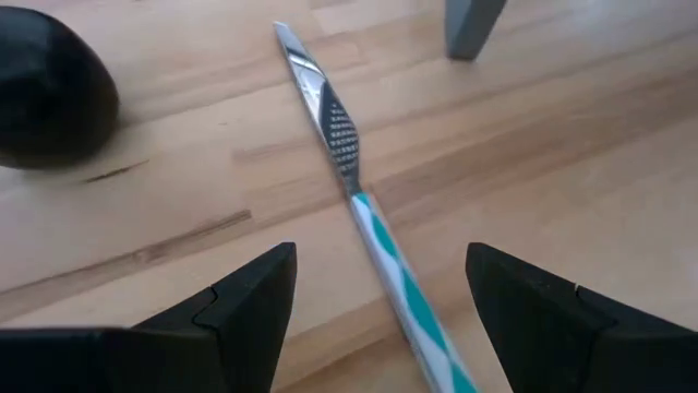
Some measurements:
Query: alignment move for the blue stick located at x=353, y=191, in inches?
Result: left: 0.4 / up: 0.3
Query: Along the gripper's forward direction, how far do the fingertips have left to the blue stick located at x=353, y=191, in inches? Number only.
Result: 1.7
